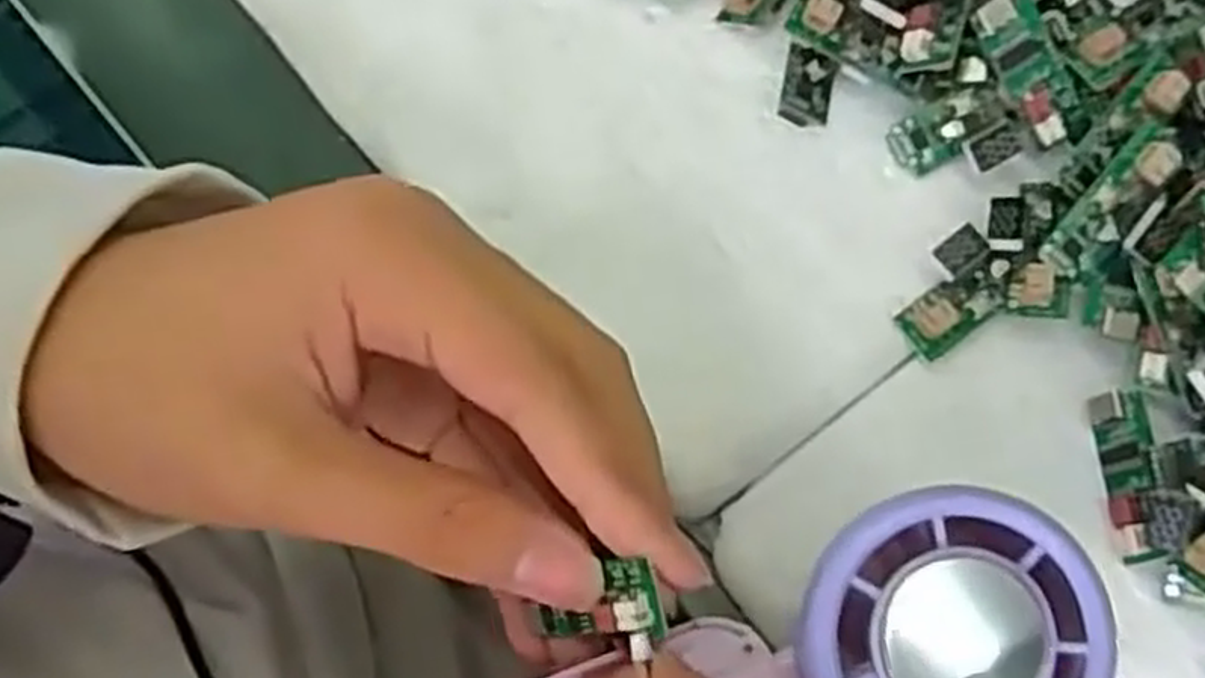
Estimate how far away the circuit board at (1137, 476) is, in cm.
26.4
